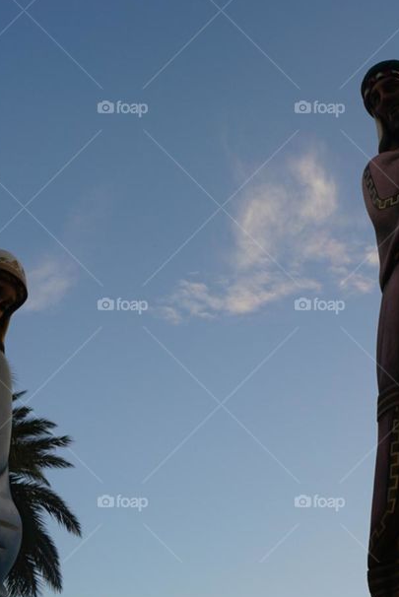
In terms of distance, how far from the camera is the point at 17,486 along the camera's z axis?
56.9ft

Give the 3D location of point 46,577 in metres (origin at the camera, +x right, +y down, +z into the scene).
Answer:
(-2.86, 5.25, 18.29)

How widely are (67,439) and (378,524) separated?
41.7 ft

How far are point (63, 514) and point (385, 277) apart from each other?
12.2 meters

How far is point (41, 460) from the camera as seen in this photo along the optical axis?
1757cm

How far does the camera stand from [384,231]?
7.51m

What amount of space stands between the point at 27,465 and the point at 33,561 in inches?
78.3

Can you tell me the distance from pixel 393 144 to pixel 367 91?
0.60 meters

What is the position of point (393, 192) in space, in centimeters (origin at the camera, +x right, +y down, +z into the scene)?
(157, -86, 752)

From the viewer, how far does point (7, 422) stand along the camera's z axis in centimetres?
463

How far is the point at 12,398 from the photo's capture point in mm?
4769

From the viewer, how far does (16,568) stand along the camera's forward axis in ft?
57.8

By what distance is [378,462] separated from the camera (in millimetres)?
6257

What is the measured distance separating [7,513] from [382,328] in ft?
11.6

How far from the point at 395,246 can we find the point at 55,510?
12245mm

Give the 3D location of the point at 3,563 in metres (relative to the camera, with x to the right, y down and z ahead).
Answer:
(-0.82, 1.11, 4.10)

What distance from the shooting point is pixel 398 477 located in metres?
6.00

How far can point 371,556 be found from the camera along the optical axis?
594 centimetres
